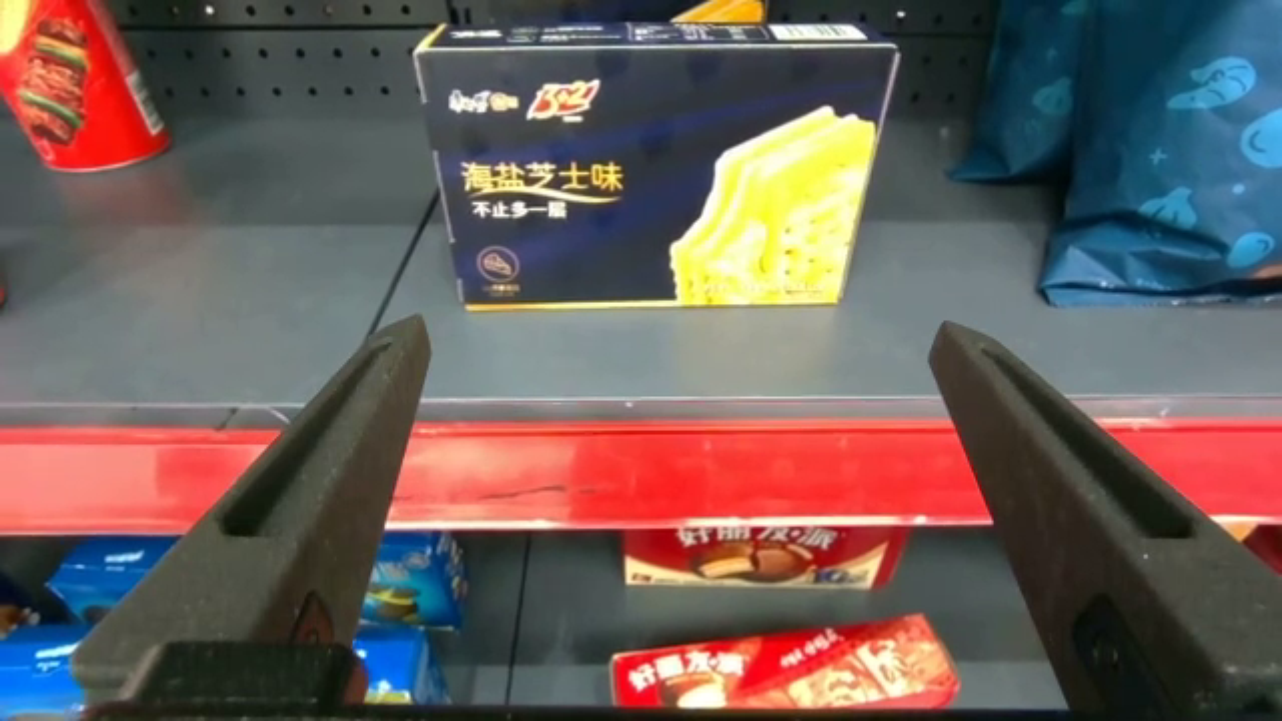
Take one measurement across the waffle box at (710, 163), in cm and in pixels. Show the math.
Real span ≈ 20.4 cm
Edges: (437, 168), (872, 161)
Span in the image = sqrt((872 - 437)^2 + (168 - 161)^2) = 435 px
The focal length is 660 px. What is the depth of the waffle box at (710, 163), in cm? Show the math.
Distance = focal length * real span / span in the image = 660 * 20.4 / 435 = 31.0 cm
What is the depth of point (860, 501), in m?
0.30
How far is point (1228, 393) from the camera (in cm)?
29.3
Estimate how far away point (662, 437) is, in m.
0.29
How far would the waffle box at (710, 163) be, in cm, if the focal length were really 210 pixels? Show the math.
Distance = focal length * real span / span in the image = 210 * 20.4 / 435 = 9.8 cm
